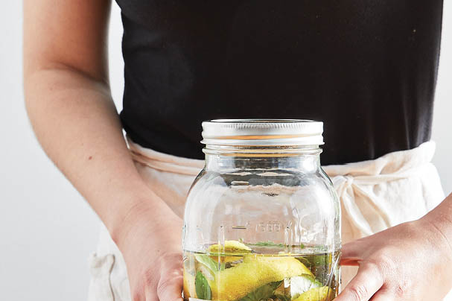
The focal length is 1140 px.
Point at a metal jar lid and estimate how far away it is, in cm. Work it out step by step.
Pixel: (262, 132)
Edge pixels: (202, 131), (322, 132)
Size in the image = √((322 - 202)² + (132 - 131)²) = 120 px
True size ≈ 8.2 cm
Depth = focal length × true size / size in the image = 1140 × 8.2 / 120 = 77.9 cm
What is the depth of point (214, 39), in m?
1.05
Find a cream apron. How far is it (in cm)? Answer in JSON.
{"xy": [363, 216], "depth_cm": 110.5}
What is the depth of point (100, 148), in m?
1.04
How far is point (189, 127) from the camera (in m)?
1.09
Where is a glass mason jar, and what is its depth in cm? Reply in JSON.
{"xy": [260, 289], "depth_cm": 78.3}
